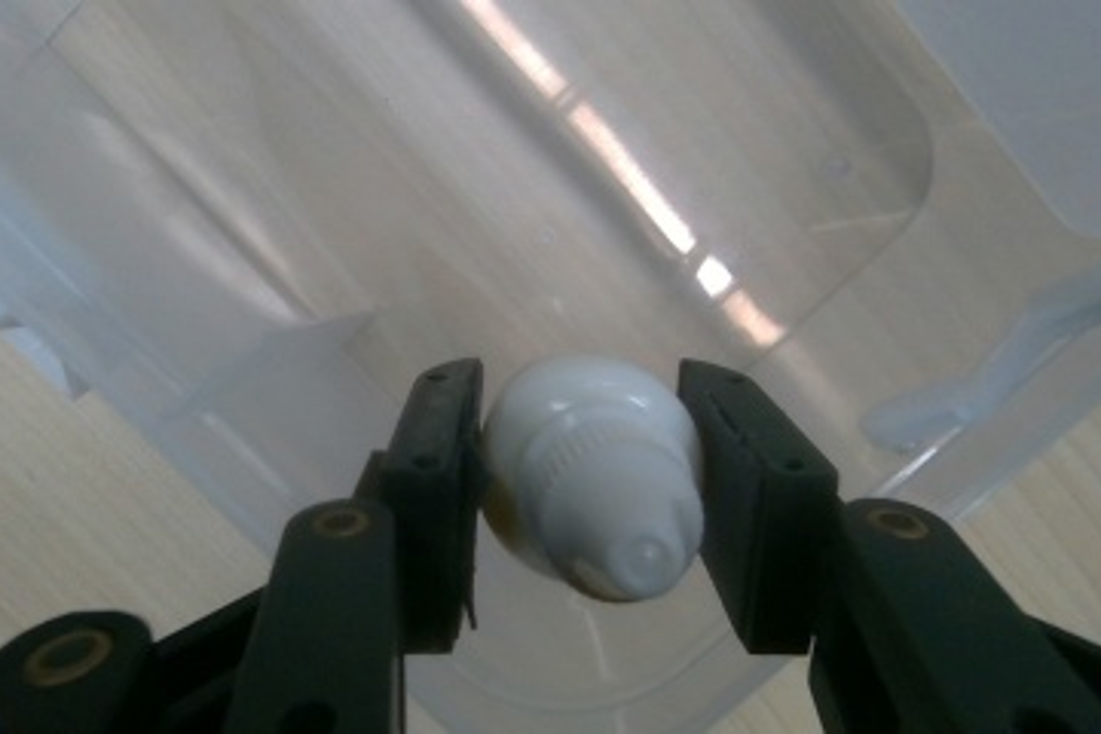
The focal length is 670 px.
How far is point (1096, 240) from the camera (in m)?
0.203
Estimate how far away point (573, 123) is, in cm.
19.6
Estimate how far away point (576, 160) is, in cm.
19.8
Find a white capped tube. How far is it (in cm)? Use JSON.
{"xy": [591, 472], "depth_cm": 7.6}
